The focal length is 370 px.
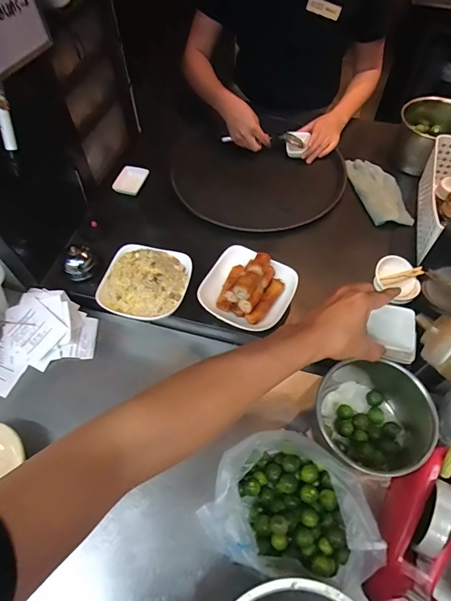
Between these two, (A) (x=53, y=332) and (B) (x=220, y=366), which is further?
(A) (x=53, y=332)

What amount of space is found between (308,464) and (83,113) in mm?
751

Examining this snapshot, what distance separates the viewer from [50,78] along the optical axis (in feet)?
1.927

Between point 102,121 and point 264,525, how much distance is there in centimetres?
82.1

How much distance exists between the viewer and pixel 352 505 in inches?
17.95

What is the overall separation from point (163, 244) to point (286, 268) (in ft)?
0.874

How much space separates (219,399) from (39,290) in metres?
0.496

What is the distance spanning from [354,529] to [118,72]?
3.036 feet

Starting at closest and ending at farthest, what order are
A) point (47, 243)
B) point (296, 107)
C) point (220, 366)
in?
point (220, 366)
point (47, 243)
point (296, 107)

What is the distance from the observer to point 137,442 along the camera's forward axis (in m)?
0.320

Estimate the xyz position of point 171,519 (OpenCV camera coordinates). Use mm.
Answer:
(-78, 315, 527)

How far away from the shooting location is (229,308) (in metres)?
0.646

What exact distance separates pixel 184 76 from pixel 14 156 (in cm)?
58.8

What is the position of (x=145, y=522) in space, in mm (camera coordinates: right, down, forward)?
(-114, 317, 523)

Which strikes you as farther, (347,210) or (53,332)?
(347,210)

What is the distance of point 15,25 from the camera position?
0.486 metres

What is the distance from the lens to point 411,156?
2.779 feet

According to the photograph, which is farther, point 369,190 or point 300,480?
point 369,190

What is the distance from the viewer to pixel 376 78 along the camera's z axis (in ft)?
3.122

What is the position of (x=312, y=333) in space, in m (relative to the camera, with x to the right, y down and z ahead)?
(0.100, 0.037, 0.419)

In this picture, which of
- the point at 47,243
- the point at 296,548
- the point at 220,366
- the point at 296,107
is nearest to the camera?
the point at 220,366

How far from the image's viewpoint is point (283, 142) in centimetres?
89.4

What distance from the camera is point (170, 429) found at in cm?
34.2
